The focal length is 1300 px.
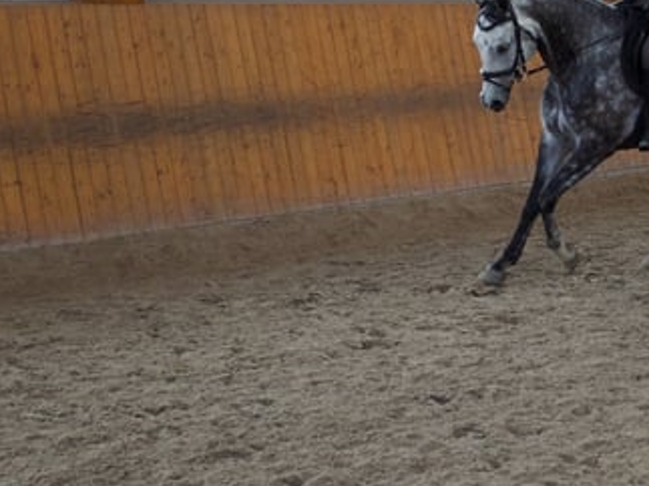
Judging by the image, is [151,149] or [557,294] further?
[151,149]

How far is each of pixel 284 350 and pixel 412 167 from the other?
3829 millimetres

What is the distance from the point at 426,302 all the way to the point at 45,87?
2650 mm

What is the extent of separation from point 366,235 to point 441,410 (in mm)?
3965

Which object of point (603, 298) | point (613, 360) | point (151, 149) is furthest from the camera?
point (151, 149)

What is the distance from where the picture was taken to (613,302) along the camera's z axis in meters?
6.22

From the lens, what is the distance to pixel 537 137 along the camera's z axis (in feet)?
32.6

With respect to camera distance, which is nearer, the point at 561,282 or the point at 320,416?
the point at 320,416

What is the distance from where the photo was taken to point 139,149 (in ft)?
25.7

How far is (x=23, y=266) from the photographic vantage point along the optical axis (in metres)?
7.17

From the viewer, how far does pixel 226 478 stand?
12.5ft

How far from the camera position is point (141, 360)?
17.8ft

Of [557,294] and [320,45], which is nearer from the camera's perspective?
[557,294]

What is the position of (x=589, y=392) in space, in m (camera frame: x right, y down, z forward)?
(0.94, 0.53, 4.62)

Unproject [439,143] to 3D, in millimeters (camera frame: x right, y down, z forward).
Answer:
(823, -714, 9320)

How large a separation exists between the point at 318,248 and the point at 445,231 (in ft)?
3.30

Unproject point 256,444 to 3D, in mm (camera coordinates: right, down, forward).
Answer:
(-207, 623, 4152)

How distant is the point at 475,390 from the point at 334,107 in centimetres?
436

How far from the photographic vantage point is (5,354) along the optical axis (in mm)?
5634

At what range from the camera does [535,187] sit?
6.74m

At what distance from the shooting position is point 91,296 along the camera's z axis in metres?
6.85

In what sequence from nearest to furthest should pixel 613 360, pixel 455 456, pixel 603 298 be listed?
1. pixel 455 456
2. pixel 613 360
3. pixel 603 298

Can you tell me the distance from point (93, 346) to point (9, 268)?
5.21ft
